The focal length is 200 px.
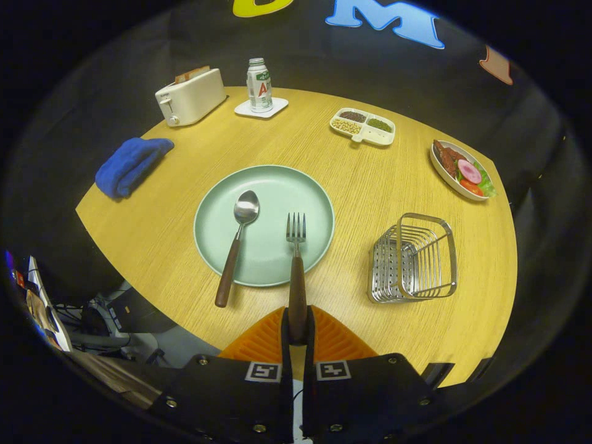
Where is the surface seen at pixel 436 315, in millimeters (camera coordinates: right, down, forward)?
(227, 168, 231)

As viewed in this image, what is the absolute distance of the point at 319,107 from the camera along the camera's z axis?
1.654 ft

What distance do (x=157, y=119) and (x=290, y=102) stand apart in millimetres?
508

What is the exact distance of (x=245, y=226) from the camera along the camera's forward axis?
0.29 metres

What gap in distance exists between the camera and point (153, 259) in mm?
274

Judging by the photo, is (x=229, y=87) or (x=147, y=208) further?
(x=229, y=87)

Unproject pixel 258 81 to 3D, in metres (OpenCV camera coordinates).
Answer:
(-0.089, -0.394, 0.371)

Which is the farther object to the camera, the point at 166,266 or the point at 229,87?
the point at 229,87

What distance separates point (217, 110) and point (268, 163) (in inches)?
14.38

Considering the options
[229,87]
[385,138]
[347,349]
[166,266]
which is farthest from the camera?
[229,87]

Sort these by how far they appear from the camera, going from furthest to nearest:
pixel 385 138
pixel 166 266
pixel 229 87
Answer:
1. pixel 229 87
2. pixel 385 138
3. pixel 166 266

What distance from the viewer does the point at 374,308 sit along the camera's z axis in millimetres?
244

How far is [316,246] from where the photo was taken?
0.27 metres

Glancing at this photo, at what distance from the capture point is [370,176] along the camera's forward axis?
0.38 meters

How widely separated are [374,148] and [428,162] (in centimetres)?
14.4

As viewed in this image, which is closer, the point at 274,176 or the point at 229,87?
the point at 274,176

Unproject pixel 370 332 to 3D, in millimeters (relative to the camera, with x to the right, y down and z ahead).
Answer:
(104, 174, 226)

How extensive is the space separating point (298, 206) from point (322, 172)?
111 mm

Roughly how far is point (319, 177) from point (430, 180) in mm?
257

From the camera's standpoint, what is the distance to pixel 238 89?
0.60 meters

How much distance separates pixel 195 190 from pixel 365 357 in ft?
1.26

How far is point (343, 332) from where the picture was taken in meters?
0.10

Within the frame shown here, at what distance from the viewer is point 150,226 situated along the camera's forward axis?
30.6 cm
